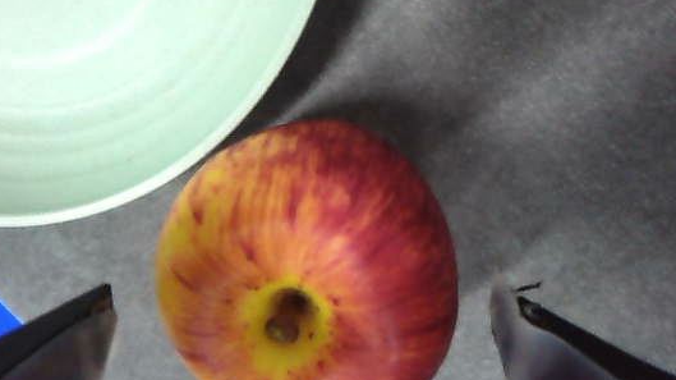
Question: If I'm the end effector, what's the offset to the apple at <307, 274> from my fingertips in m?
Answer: left by 0.000 m, up by 0.016 m and back by 0.015 m

